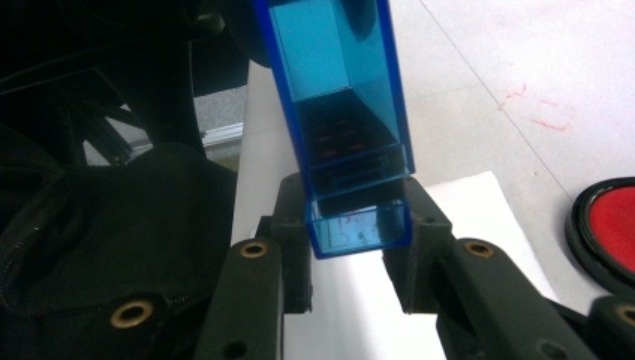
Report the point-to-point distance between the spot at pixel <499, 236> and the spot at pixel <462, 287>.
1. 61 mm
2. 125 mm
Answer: 2.
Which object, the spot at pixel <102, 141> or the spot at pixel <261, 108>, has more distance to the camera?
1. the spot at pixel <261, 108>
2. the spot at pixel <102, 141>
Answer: 2.
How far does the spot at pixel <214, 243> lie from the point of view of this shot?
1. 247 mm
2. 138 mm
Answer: 1.
